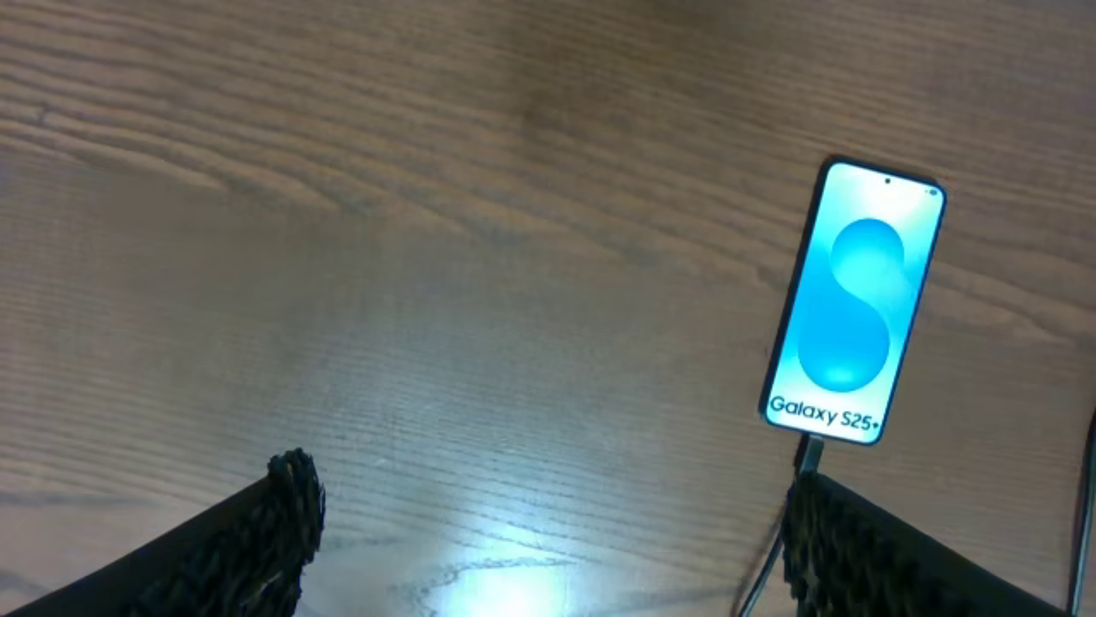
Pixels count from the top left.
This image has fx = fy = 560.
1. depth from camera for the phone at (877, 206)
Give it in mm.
316 millimetres.
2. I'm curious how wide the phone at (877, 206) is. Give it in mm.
76 millimetres.
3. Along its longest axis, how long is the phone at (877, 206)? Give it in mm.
157 millimetres.
